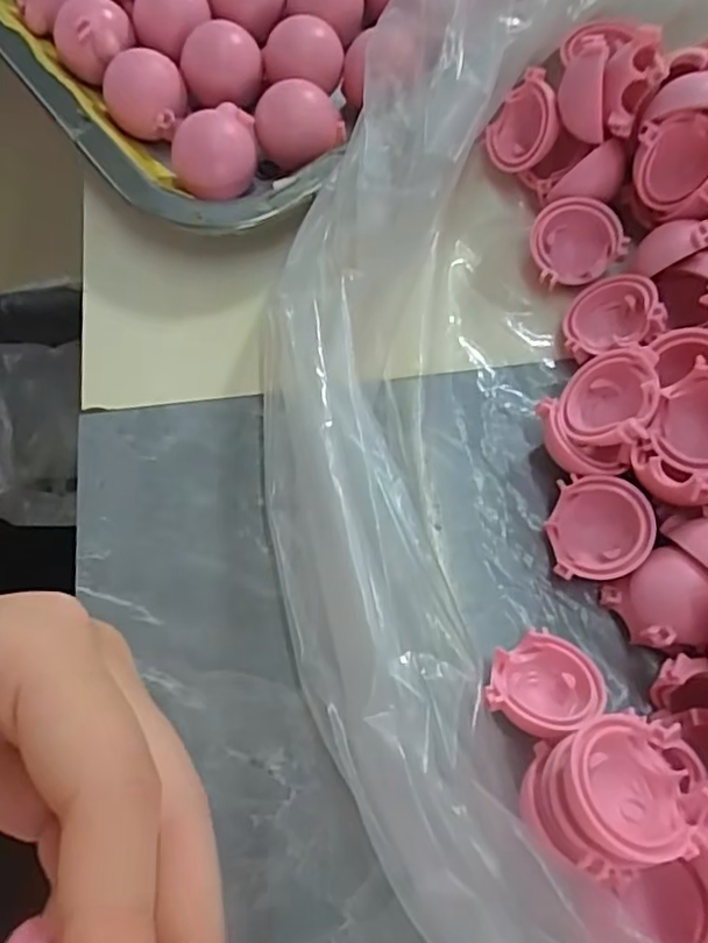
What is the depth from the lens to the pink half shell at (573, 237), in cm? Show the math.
Edge pixels: (529, 242), (629, 242)
Physical size parallel to the image plane ≈ 3.4 cm
Size in pixels = 629 − 529 = 100 px
Focal length ≈ 700 px
Distance = focal length × physical size / size in pixels = 700 × 3.4 / 100 = 23.8 cm
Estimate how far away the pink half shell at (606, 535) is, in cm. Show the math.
Edge pixels: (544, 528), (656, 528)
Physical size parallel to the image plane ≈ 3.3 cm
Size in pixels = 656 − 544 = 112 px
Distance = focal length × physical size / size in pixels = 700 × 3.3 / 112 = 20.6 cm
